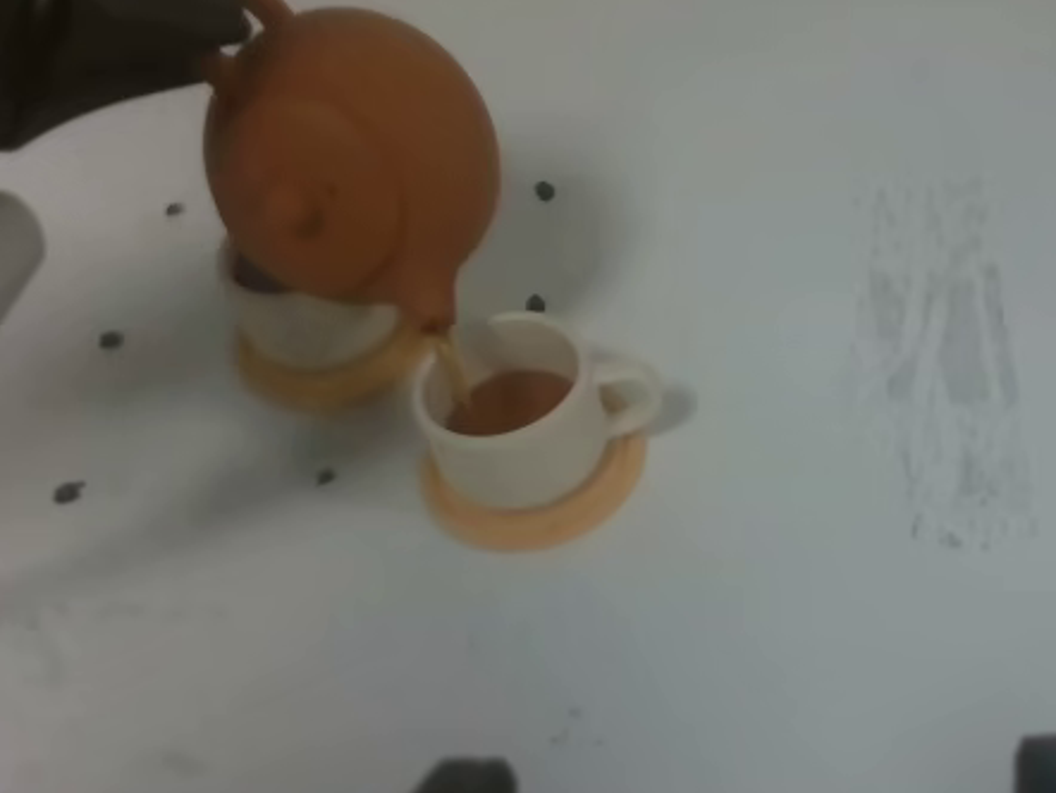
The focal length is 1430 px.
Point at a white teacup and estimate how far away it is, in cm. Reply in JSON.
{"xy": [519, 469], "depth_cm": 43.1}
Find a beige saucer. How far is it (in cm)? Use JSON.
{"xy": [550, 524], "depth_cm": 44.8}
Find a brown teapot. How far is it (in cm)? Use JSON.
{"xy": [350, 134], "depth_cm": 36.0}
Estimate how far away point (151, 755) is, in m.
0.415
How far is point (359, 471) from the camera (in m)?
0.477
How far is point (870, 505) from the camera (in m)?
0.440
